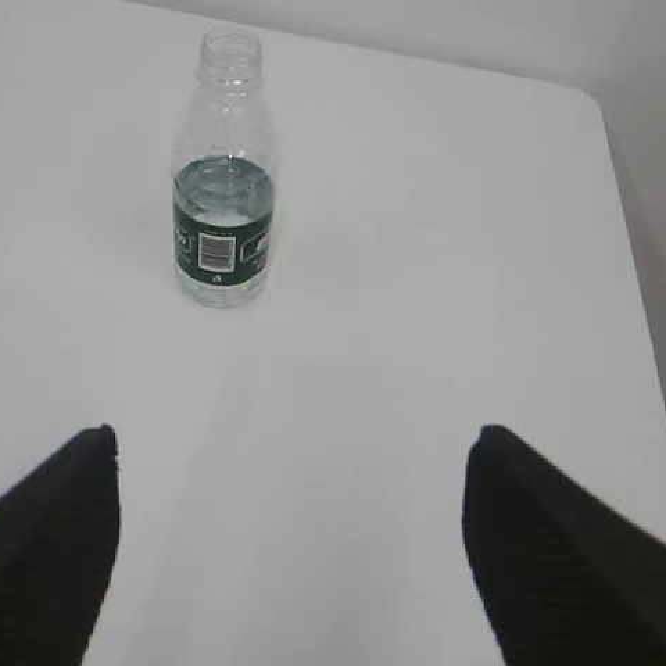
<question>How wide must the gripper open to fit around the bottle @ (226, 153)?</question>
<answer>Something like 5.7 cm.</answer>
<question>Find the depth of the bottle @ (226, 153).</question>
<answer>Estimated at 35.3 cm.</answer>
